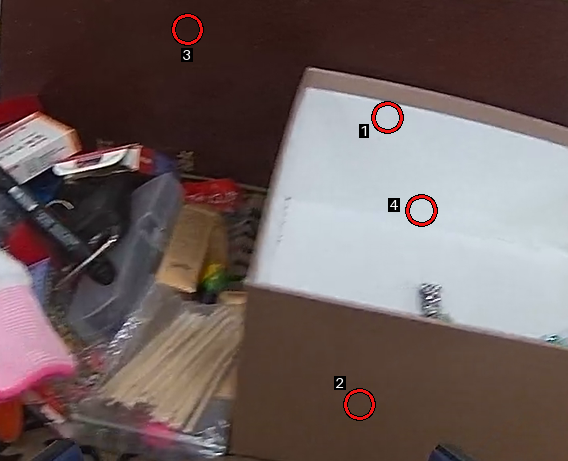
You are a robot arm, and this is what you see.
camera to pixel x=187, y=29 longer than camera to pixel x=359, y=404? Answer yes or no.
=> Yes
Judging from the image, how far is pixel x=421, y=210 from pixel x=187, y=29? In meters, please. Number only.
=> 0.237
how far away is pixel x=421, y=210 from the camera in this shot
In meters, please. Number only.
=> 0.487
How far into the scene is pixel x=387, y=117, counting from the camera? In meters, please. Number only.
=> 0.446
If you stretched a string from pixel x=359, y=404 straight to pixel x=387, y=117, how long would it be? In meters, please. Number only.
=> 0.254
